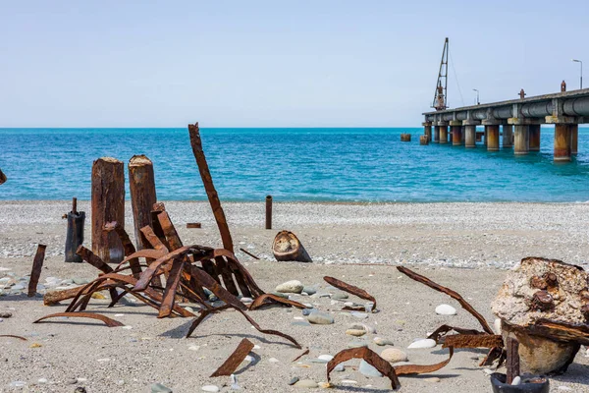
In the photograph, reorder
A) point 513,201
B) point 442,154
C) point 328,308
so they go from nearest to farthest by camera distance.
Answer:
point 328,308, point 513,201, point 442,154

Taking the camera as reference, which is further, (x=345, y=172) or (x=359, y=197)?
(x=345, y=172)

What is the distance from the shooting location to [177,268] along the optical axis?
13.1ft

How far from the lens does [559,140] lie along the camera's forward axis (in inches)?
1363

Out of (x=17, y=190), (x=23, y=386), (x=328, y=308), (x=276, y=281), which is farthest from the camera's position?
(x=17, y=190)

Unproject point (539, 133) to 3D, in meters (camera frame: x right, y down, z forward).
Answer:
(18.49, -4.78, 45.56)

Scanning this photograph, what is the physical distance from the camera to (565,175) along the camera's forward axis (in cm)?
2992

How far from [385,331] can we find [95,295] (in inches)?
99.2

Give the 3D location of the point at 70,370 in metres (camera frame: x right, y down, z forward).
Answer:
(-1.24, 0.96, 3.34)

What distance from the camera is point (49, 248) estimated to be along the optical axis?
10273mm

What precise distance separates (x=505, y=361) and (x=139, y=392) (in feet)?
6.93

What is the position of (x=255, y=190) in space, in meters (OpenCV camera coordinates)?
(-1.79, -0.29, 27.81)

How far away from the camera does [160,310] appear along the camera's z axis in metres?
3.69

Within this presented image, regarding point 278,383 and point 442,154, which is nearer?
point 278,383

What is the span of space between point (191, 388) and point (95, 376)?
0.55 m

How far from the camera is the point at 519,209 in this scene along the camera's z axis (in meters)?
18.0

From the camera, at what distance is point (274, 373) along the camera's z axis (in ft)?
11.3

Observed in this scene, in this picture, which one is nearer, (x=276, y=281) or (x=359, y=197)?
(x=276, y=281)

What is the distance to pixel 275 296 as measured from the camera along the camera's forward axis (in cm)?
485

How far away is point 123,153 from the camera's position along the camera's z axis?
7231 cm

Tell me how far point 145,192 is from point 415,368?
4269 millimetres

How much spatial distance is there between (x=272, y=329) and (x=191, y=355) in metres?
0.80

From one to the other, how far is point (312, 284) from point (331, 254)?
3.40 metres
